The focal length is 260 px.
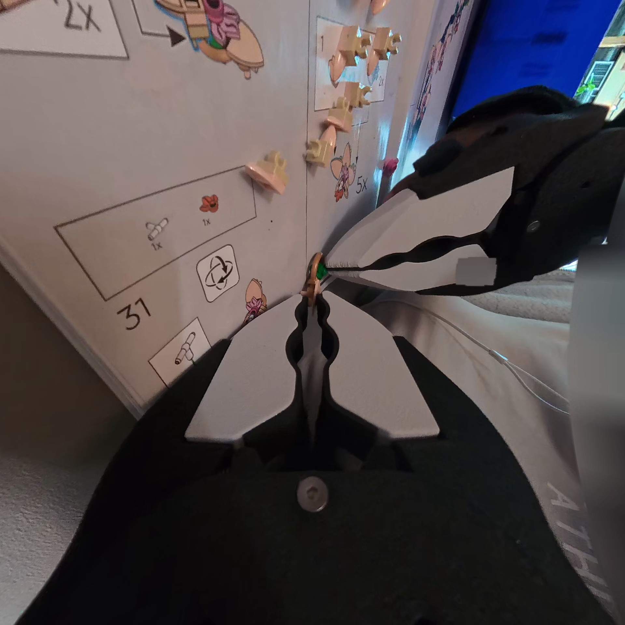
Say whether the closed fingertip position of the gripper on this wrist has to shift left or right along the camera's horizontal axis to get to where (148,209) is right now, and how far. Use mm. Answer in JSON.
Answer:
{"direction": "left", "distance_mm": 39}

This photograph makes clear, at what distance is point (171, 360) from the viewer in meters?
0.084

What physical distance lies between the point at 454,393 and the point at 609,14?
37.5 cm

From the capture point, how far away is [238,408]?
0.070 m

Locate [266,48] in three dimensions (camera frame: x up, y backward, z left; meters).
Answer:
(0.074, -0.073, 0.013)

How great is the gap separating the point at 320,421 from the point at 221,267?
115 mm

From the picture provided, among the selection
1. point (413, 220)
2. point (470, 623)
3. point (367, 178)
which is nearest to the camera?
point (470, 623)

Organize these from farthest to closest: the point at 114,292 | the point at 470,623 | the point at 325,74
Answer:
1. the point at 325,74
2. the point at 114,292
3. the point at 470,623

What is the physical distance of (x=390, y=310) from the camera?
9.08 inches

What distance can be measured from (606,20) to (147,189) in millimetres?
396

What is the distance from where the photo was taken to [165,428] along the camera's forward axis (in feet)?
0.216

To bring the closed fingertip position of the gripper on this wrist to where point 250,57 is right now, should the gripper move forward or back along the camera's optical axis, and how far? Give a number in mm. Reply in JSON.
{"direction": "back", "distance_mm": 74}

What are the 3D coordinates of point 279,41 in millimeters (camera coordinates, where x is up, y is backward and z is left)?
(79, -76, 10)

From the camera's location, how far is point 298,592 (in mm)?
39

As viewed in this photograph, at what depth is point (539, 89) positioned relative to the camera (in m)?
0.134

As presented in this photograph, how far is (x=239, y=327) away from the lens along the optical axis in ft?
0.360

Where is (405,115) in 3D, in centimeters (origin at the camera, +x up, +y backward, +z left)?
(13.1, -17.5, -6.2)

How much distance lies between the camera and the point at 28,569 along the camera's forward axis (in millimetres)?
68

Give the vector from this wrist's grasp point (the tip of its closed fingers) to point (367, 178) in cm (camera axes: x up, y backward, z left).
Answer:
(7.8, -2.5, -3.5)

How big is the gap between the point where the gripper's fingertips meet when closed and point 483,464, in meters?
0.103

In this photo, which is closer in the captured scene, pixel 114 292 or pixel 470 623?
pixel 470 623

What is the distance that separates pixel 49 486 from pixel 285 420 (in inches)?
2.39

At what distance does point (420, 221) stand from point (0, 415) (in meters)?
0.148

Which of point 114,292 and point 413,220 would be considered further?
point 413,220

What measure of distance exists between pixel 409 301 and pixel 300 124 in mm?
175

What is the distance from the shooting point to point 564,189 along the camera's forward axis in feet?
0.383

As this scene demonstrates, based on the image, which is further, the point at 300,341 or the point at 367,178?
the point at 367,178
